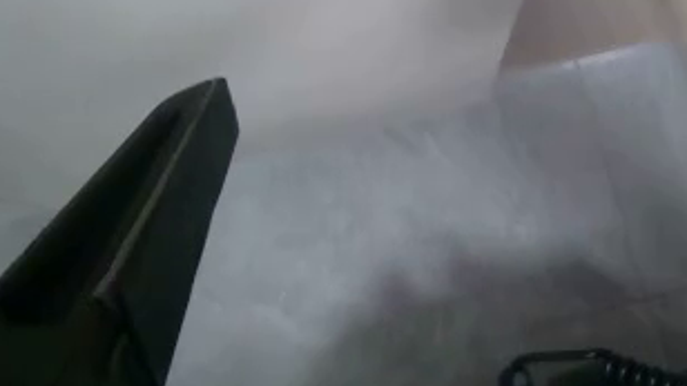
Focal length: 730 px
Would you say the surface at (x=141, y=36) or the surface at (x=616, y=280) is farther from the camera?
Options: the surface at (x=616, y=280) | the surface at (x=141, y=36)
the surface at (x=616, y=280)
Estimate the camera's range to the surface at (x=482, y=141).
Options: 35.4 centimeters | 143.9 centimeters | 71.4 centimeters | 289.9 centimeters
71.4 centimeters
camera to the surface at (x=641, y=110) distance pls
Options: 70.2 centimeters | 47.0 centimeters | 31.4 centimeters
70.2 centimeters
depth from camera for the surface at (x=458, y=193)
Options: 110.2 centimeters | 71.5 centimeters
71.5 centimeters
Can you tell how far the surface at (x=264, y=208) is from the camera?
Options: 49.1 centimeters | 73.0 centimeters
73.0 centimeters
